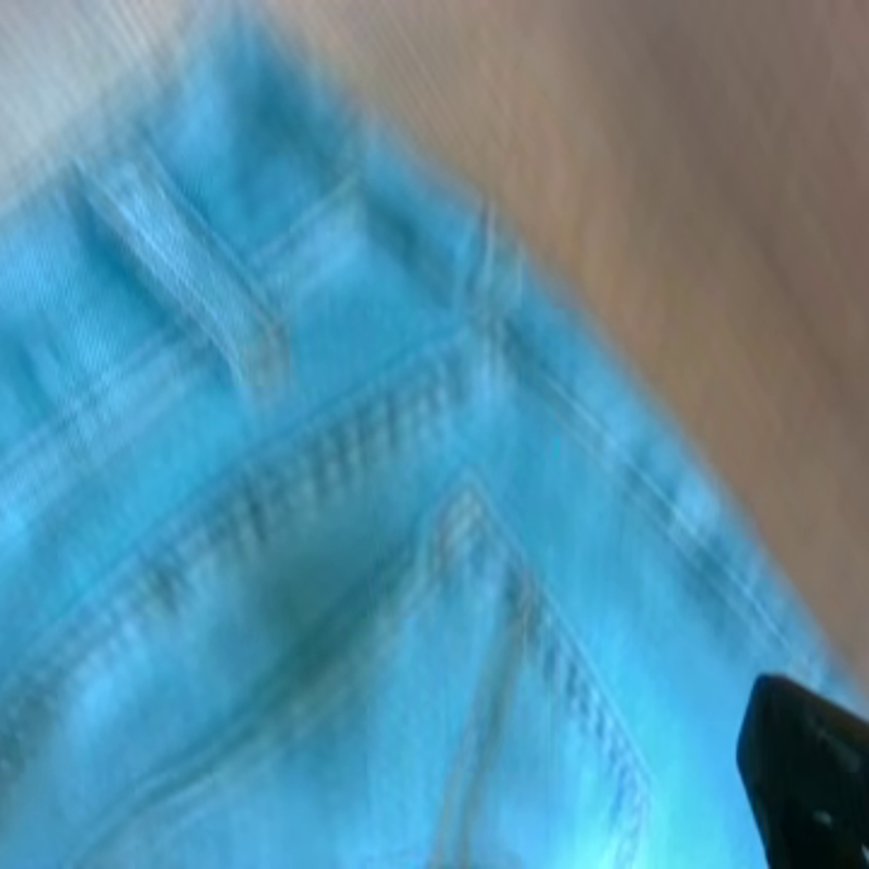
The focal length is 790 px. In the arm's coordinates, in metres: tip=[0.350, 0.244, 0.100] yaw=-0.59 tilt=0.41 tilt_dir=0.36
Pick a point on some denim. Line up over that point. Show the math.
Denim: pixel (240, 479)
Going straight down, the gripper lands at: (258, 512)
Gap right in the image: about -0.005 m
Gap up in the image: about 0.009 m
Image right, in the arm's axes = (cos(yaw), sin(yaw)) = (cos(-0.59), sin(-0.59)) = (0.831, -0.556)
Image up, in the arm's axes = (-sin(yaw), cos(yaw)) = (0.556, 0.831)
Move = gap right * image right + gap up * image up = -0.005 * (0.831, -0.556) + 0.009 * (0.556, 0.831) = (0.001, 0.010) m
Goal = tip + move = (0.350, 0.244) + (0.001, 0.010) = (0.351, 0.254) m
Length of the move = sqrt(0.001^2 + 0.010^2) = 0.010 m
Already lined up (within 0.02 m)? 0.010 < 0.02, so yes
